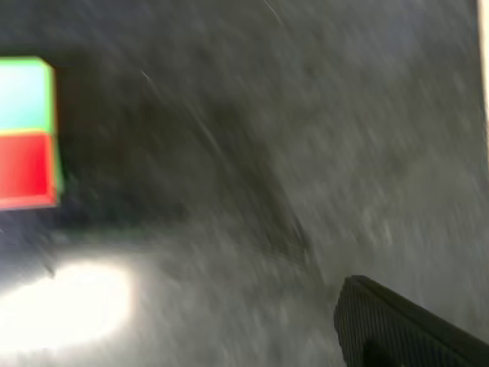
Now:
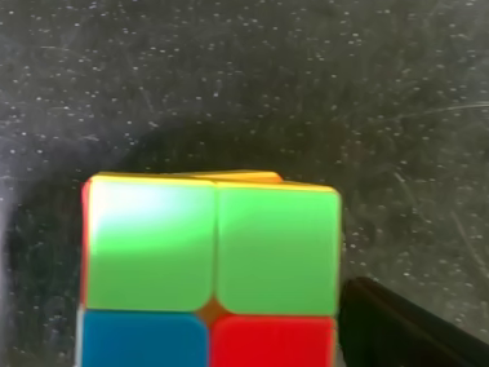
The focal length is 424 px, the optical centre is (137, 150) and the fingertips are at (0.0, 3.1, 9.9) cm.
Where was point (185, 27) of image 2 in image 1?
out of view
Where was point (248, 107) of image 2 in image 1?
[39, 36]
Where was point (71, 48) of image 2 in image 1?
out of view
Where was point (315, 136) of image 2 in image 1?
[87, 53]
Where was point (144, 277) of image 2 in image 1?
out of view
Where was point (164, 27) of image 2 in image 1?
out of view
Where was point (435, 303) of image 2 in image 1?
[174, 155]
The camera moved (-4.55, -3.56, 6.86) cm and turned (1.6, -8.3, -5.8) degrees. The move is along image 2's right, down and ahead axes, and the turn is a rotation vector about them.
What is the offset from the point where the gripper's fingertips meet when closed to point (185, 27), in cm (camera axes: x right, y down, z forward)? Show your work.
Match in image 1: out of view, so can't triangulate
Depth ≈ 13.2 cm
Right of the camera = (x - centre x) × depth / focal length = (185 - 137) × 13.2 / 424 = 1.5 cm
Down from the camera = (y - centre y) × depth / focal length = (27 - 150) × 13.2 / 424 = -3.8 cm
Offset = (right, down, depth) - fingertips = (1.5, -3.8, 13.2) - (0.0, 3.1, 9.9) = (1.5, -6.9, 3.3) cm
Between the fingers? no
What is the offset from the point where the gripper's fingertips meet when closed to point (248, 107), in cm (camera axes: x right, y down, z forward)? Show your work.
Match in image 1: (39, 36)
Lens distortion: small
Corrected for the turn = (39, 36) rotated by (-1.6, 8.3, 5.8) degrees = (113, 45)
Shift in x = 113 - 248 = -135 px
Pixels from centre = 113 - 137 = -24 px
Depth = (focal length × move right - pixels from centre × move ahead) / shift = (424 × (-4.55) - (-24) × 6.86) / (-135) = (-1929.2 - (-164.64)) / (-135) = -1764.56 / (-135) = 13.1 cm
Right of the camera = (x - centre x) × depth / focal length = (248 - 137) × 13.1 / 424 = 3.4 cm
Down from the camera = (y - centre y) × depth / focal length = (107 - 150) × 13.1 / 424 = -1.3 cm
Offset = (right, down, depth) - fingertips = (3.4, -1.3, 13.1) - (0.0, 3.1, 9.9) = (3.4, -4.4, 3.2) cm
Between the fingers? no
